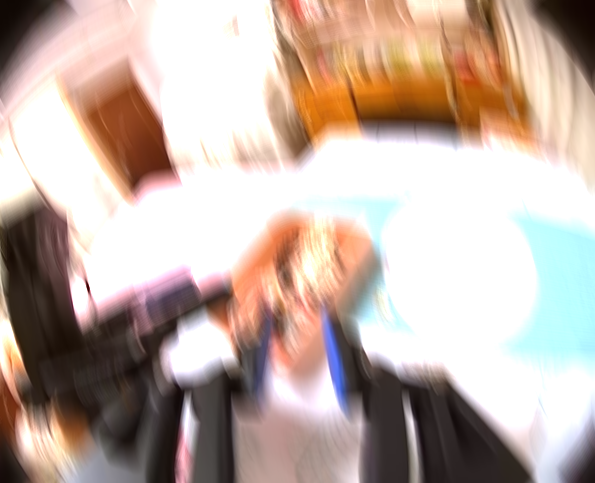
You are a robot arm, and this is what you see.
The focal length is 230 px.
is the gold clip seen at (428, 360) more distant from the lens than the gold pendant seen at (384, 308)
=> No
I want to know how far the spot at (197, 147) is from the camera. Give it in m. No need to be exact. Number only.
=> 1.59
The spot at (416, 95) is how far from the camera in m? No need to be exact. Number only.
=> 0.71
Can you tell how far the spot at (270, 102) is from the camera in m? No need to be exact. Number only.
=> 1.06
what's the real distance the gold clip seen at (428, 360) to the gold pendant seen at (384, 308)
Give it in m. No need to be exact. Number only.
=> 0.07
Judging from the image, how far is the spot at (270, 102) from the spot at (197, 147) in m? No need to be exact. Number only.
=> 0.86
